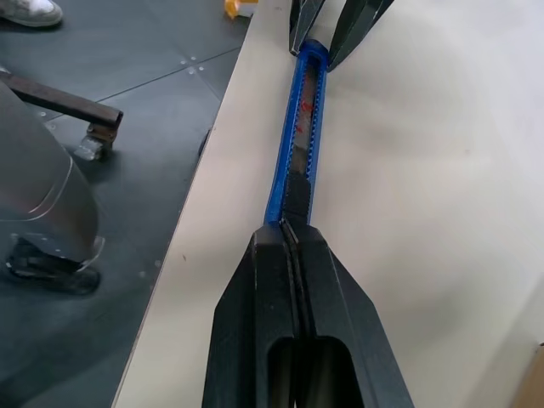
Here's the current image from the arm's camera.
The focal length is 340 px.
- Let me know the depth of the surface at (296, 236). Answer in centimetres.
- 7.8 cm.
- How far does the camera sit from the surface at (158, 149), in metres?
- 0.838 m.
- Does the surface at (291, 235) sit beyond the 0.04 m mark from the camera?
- Yes.
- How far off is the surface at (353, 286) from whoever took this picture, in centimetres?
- 6.9 cm.
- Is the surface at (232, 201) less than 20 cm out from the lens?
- Yes.
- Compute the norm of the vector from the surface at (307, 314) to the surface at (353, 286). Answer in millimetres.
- 14 mm.
